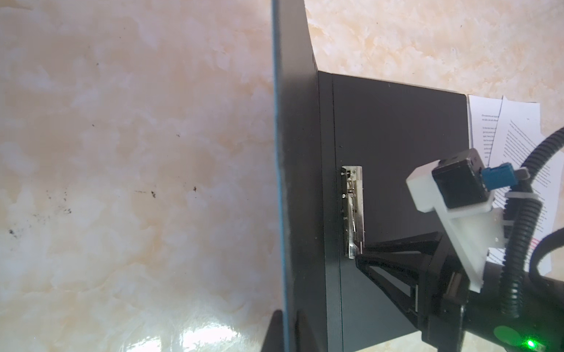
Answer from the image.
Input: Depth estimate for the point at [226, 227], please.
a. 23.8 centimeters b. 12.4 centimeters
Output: a.
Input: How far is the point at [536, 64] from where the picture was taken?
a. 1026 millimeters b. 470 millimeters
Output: b.
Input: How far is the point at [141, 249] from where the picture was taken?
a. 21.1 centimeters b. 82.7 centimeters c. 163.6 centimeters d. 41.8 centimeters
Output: a.
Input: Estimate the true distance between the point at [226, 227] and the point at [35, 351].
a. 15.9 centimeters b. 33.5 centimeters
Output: a.
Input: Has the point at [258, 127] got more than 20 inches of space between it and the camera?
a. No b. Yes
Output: a.
